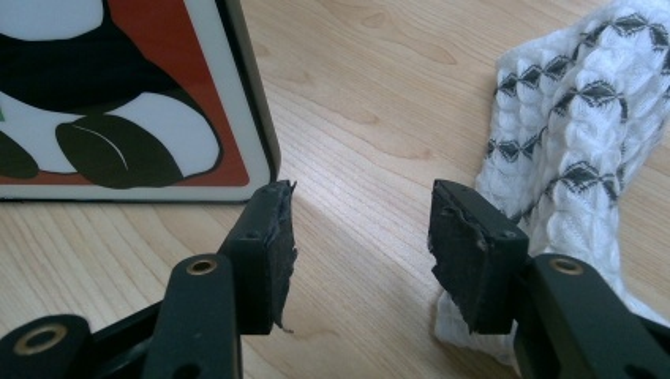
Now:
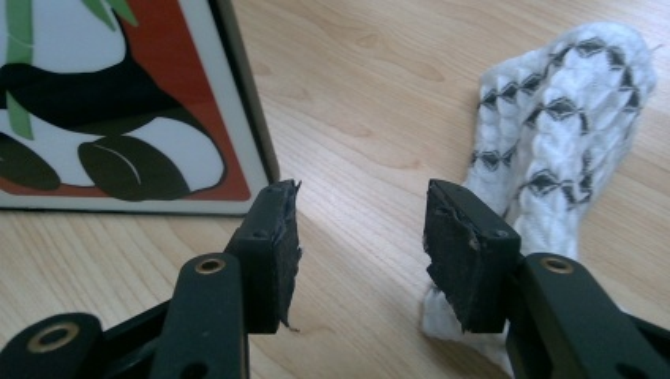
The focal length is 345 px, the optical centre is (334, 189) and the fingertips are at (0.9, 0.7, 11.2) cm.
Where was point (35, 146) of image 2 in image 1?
[7, 128]
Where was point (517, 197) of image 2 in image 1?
[547, 191]
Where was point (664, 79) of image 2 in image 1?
out of view
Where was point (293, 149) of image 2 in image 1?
[293, 136]
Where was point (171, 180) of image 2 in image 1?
[162, 165]
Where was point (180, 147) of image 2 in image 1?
[172, 128]
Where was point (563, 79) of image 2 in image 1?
[599, 61]
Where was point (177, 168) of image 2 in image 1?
[168, 151]
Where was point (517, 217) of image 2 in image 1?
[550, 214]
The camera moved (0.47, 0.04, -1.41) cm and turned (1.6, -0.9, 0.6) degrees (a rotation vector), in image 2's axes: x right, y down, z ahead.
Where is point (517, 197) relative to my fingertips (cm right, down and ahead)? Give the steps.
Match in image 1: (547, 191)
Lens distortion: small
Corrected for the turn = (547, 191) rotated by (-1.6, 0.9, -0.6) degrees = (555, 198)
Disparity in x = 555 − 517 = 38 px
Pixels from centre = 555 − 334 = 221 px
Depth = (focal length × move right − pixels from centre × move ahead) / disparity = (345 × 0.47 − 221 × (-1.41)) / 38 = (162.15 − (-311.61)) / 38 = 473.76 / 38 = 12.5 cm
Right of the camera = (x − centre x) × depth / focal length = (517 − 334) × 12.5 / 345 = 6.6 cm
Down from the camera = (y − centre y) × depth / focal length = (197 − 189) × 12.5 / 345 = 0.3 cm
From the fingertips = (right, down, depth) − fingertips = (6.6, 0.3, 12.5) − (0.9, 0.7, 11.2) = (5.7, -0.4, 1.3) cm
Between the fingers? no
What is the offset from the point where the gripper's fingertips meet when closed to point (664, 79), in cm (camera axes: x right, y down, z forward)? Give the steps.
Match in image 1: out of view, so can't triangulate
Depth ≈ 19.0 cm
Right of the camera ≈ 18.4 cm
Down from the camera ≈ -6.1 cm
From the fingertips = (right, down, depth) − fingertips = (18.4, -6.1, 19.0) − (0.9, 0.7, 11.2) = (17.5, -6.8, 7.8) cm
Between the fingers? no
